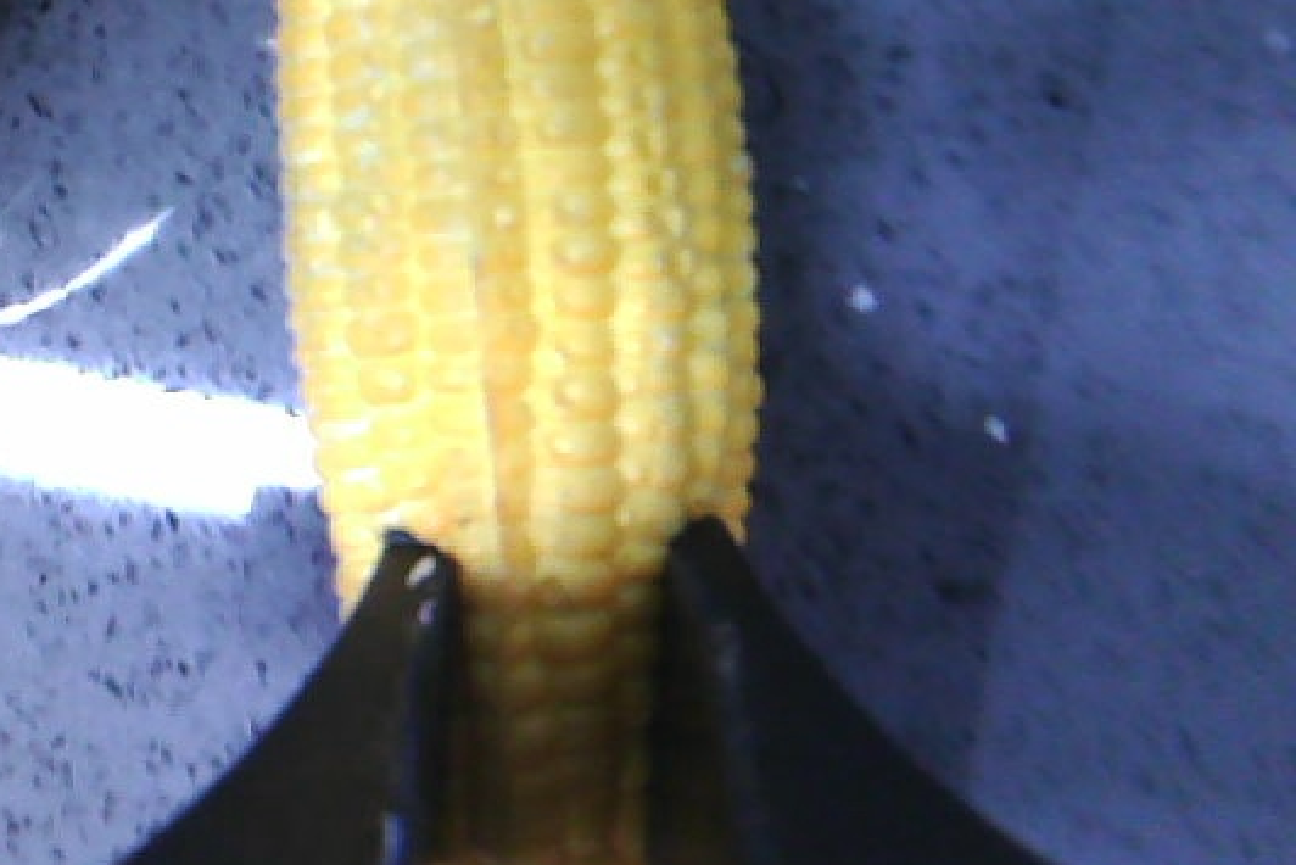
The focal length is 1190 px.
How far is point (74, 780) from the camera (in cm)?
16.1
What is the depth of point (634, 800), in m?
0.083
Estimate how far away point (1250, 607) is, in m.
0.153
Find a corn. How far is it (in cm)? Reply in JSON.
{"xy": [520, 166], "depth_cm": 10.3}
